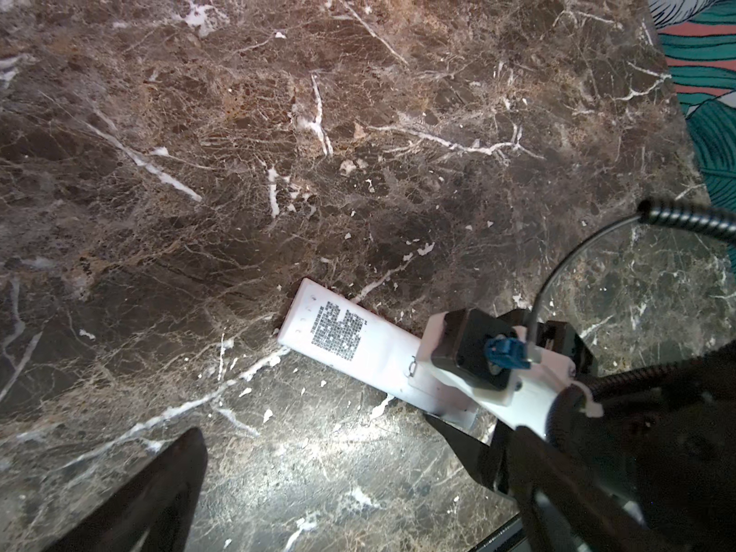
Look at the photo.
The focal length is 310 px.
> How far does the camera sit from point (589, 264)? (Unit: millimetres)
about 388 mm
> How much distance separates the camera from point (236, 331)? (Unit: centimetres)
about 22.5 cm
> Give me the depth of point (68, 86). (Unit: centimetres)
about 19.8 cm
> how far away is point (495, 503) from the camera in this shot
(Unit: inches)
about 11.7 in
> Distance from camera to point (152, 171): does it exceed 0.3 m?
no
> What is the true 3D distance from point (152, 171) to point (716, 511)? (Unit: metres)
about 0.311 m
